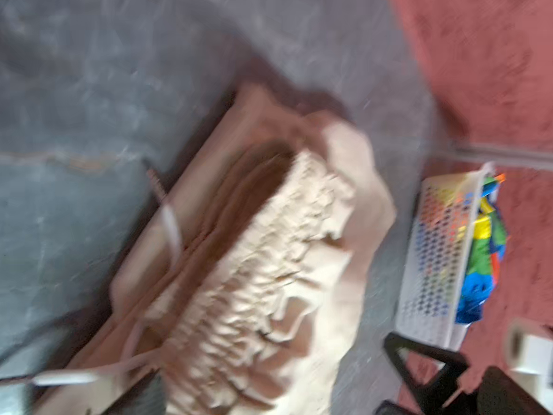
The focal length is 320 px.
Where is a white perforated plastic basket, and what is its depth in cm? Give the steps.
Pixel: (450, 194)
Edge pixels: (409, 245), (467, 255)
Size in the image = √((467 − 409)² + (255 − 245)²) = 59 px
Physical size ≈ 10.6 cm
Distance from the camera = focal length × physical size ÷ size in the image = 320 × 10.6 ÷ 59 = 57.5 cm
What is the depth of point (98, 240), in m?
0.158
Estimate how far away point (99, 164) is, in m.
0.152
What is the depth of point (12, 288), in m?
0.133
